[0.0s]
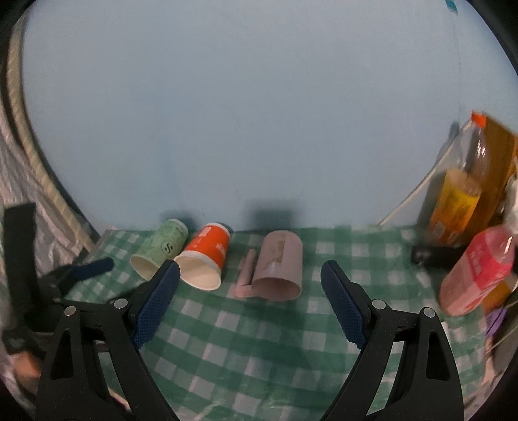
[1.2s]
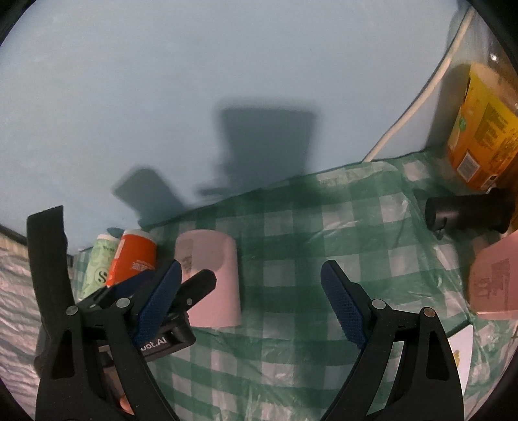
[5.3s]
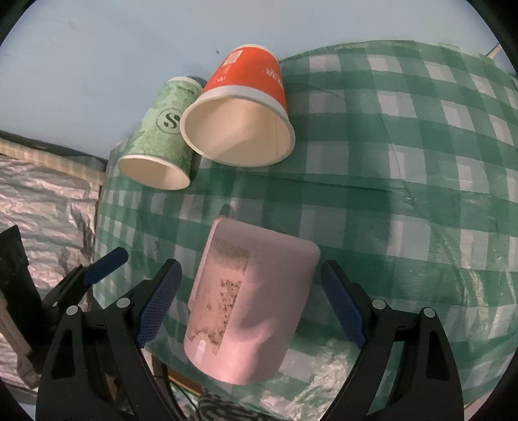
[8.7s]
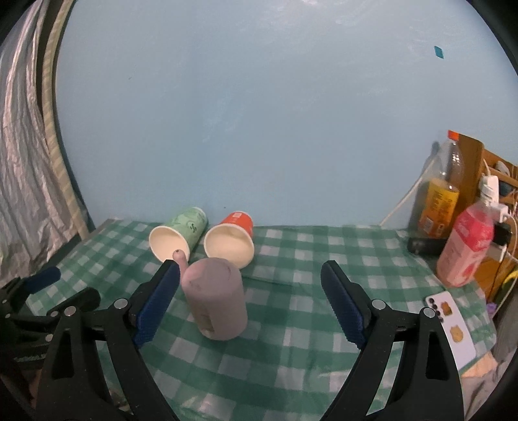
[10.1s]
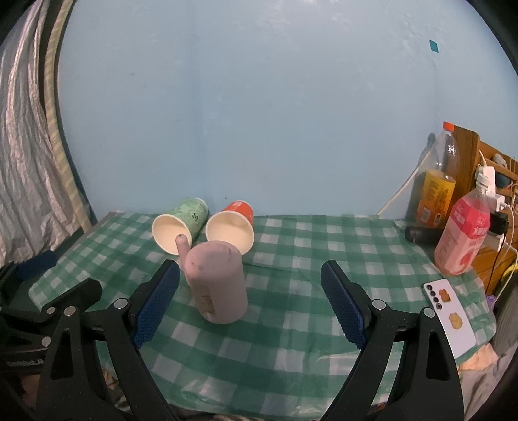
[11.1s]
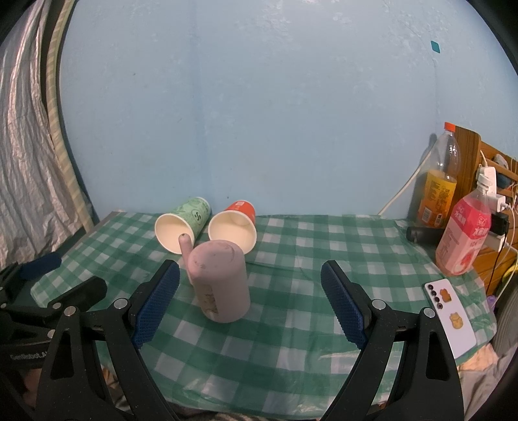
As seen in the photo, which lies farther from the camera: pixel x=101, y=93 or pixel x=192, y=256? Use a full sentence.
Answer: Comparing how far pixel x=101, y=93 and pixel x=192, y=256 are from the camera, the farther is pixel x=101, y=93.
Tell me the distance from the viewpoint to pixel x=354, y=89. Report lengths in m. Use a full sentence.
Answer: Looking through the camera, pixel x=354, y=89 is about 0.310m away.
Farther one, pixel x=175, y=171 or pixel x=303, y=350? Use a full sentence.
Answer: Of pixel x=175, y=171 and pixel x=303, y=350, the one farther from the camera is pixel x=175, y=171.
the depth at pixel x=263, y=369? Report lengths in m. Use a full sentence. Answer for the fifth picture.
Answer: Pixel x=263, y=369 appears at a camera distance of 0.177m.
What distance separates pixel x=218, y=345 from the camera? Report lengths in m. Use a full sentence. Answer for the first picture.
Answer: The depth of pixel x=218, y=345 is 0.251m.
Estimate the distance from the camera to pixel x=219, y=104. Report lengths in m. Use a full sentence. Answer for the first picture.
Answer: Relative to the camera, pixel x=219, y=104 sits at a depth of 0.269m.
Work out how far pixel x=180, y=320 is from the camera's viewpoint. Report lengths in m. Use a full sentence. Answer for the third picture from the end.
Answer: Judging by eye, pixel x=180, y=320 is 0.249m from the camera.
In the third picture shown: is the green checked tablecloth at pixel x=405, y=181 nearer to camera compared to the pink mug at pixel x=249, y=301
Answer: no
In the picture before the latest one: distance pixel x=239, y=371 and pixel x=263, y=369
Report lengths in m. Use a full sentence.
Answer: The segment joining pixel x=239, y=371 and pixel x=263, y=369 has a length of 0.027m.
